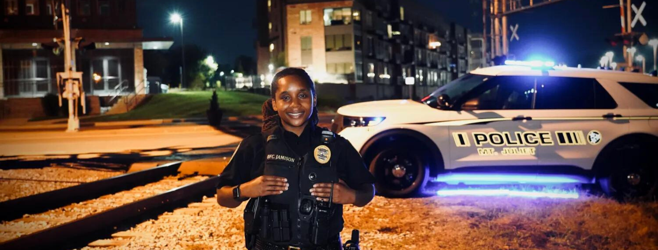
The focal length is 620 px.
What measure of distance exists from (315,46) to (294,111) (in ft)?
197

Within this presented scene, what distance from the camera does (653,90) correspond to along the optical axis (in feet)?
25.9

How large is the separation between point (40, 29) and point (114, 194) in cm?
4124

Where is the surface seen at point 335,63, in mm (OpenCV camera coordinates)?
(666, -6193, 63125)

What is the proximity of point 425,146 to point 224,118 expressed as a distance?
2407 cm

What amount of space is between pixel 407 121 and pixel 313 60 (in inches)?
2173

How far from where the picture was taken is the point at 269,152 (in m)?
2.80

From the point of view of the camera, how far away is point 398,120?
7.80 metres

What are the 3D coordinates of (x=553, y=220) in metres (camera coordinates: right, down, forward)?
(2.38, 1.02, 6.62)

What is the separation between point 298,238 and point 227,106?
35.2 metres

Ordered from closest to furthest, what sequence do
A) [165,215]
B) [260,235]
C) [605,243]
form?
[260,235] → [605,243] → [165,215]

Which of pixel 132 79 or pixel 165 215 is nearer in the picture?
pixel 165 215

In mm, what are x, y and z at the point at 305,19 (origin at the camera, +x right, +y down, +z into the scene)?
(-2389, -10744, 63125)

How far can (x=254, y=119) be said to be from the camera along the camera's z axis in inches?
1206

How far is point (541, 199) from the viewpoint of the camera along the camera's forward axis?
25.3ft

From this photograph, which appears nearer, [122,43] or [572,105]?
[572,105]

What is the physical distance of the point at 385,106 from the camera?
8.13 metres

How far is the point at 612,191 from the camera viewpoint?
7703 mm

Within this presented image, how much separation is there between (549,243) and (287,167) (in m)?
3.93

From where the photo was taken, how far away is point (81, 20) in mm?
45812

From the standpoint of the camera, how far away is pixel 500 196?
7.99 metres

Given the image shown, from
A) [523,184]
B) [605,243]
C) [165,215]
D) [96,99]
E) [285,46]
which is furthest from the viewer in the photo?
[285,46]
